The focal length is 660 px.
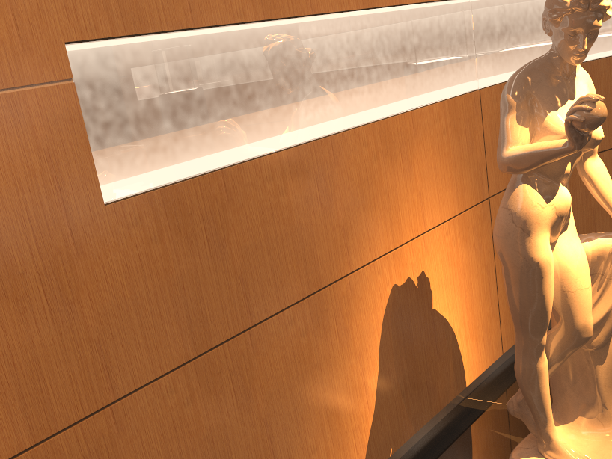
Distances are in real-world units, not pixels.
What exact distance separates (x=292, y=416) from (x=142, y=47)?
129 cm

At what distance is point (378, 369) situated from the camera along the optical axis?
261 centimetres

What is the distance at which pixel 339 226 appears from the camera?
2.38 metres

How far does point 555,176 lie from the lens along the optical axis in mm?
2257

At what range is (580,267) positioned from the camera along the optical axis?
2.38 m

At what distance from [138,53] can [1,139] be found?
1.42 ft

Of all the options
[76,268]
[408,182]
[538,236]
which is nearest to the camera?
[76,268]

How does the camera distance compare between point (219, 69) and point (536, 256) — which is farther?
point (536, 256)

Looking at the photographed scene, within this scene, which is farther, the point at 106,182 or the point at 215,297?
the point at 215,297

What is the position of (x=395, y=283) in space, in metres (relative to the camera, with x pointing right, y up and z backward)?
(0.36, -0.22, -2.66)

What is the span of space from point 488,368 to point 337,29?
1964 mm

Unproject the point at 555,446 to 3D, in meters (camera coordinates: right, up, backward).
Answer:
(0.96, -0.83, -2.53)

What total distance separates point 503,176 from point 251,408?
71.2 inches

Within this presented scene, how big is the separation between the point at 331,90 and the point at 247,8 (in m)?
0.44

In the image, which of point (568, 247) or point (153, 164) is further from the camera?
point (568, 247)

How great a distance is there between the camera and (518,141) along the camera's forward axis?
218 centimetres

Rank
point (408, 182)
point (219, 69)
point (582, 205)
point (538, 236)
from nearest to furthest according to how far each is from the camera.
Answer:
point (219, 69) < point (538, 236) < point (408, 182) < point (582, 205)

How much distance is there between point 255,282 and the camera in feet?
6.91

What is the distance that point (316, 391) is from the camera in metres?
2.35

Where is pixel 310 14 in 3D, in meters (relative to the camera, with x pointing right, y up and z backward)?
(0.01, 0.71, -2.20)

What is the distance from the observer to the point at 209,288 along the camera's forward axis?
6.47 ft

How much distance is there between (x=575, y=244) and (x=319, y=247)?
0.94 m

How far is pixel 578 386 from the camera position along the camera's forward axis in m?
2.67
